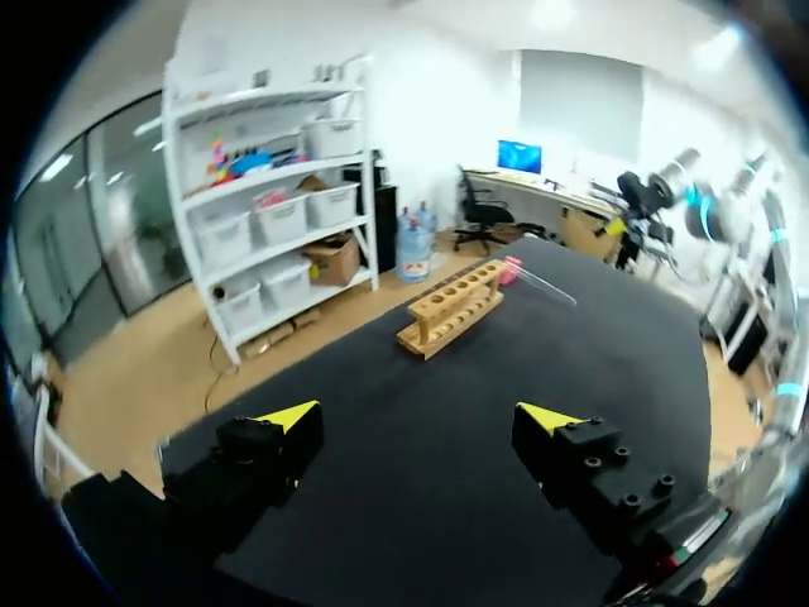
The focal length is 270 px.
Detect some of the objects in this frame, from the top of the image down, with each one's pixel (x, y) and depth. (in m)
1. white plastic bin: [328, 138]; 1.194 m
2. computer monitor: [517, 156]; 2.401 m
3. white metal shelf: [263, 177]; 1.071 m
4. white desk: [535, 185]; 2.192 m
5. white plastic bin: [335, 205]; 1.436 m
6. black office chair: [483, 215]; 2.250 m
7. blue water jug: [426, 216]; 2.356 m
8. blue water jug: [405, 219]; 2.093 m
9. white plastic bin: [287, 220]; 1.270 m
10. brown cardboard box: [578, 226]; 1.654 m
11. white plastic bin: [221, 242]; 1.038 m
12. blue water jug: [413, 243]; 1.901 m
13. brown cardboard box: [335, 259]; 1.615 m
14. white metal shelf: [212, 277]; 1.067 m
15. white plastic bin: [287, 281]; 1.434 m
16. white metal shelf: [320, 294]; 1.648 m
17. white plastic bin: [243, 310]; 1.299 m
18. wooden test tube rack: [446, 311]; 0.469 m

